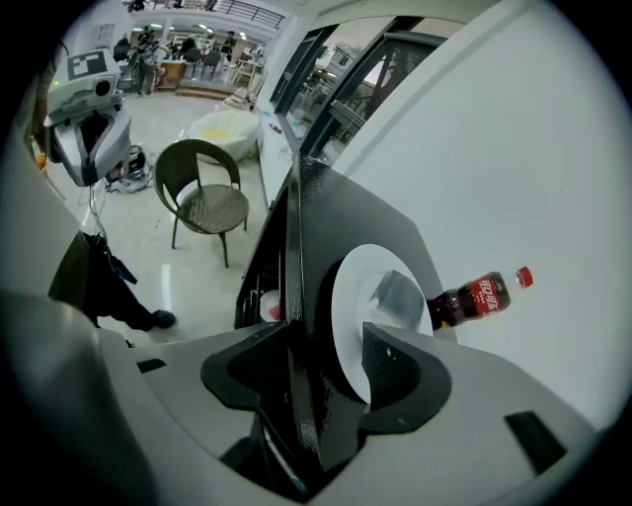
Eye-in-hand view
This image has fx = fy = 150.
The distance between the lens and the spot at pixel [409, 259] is 22.5cm.
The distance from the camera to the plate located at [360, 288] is 11.4cm.
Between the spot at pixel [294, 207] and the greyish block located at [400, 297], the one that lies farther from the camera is the spot at pixel [294, 207].
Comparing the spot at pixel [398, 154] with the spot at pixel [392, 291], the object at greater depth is the spot at pixel [398, 154].
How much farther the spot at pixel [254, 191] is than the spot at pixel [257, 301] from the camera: 88.0cm.
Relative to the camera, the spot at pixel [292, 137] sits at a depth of 165.4cm.
